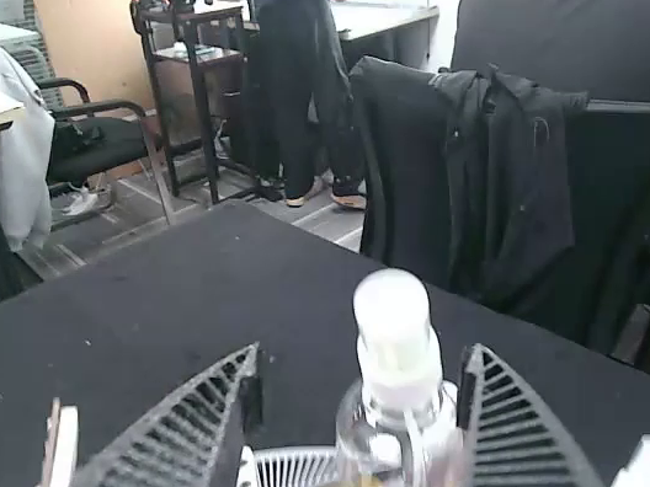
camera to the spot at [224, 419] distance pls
0.10m
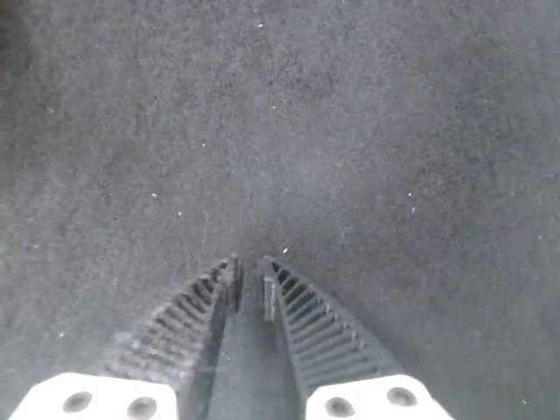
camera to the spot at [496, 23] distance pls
0.14m
